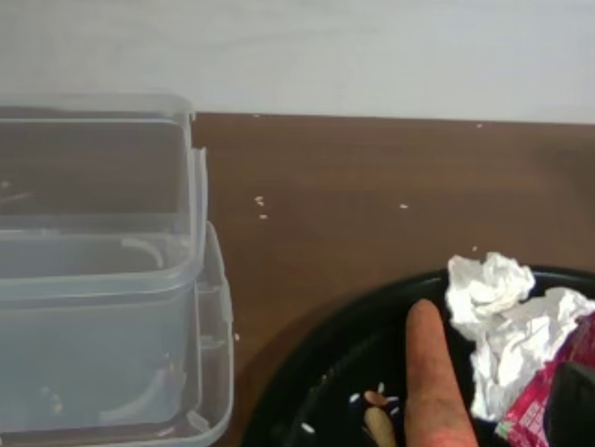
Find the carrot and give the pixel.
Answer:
(440, 395)

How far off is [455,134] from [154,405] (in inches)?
17.65

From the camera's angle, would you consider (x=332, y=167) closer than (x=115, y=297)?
No

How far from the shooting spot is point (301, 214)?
0.47 m

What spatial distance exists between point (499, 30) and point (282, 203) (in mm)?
309

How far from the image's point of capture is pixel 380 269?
1.380ft

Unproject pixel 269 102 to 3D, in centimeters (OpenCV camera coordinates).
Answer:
(-3.0, -12.7, 62.6)

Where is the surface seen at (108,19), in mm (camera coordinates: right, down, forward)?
(-184, -198, 561)

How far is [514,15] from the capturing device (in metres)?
0.60

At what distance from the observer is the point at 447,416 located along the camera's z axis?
0.919 ft

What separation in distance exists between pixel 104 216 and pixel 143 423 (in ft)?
0.58

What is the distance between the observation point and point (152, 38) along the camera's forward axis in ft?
1.89

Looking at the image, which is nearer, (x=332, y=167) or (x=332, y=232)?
(x=332, y=232)

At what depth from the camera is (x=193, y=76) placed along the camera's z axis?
23.70 inches

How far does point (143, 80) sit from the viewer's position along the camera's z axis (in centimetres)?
59.8

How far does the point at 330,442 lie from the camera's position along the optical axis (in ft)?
0.96

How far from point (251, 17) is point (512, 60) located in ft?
0.90

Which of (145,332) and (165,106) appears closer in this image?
(145,332)
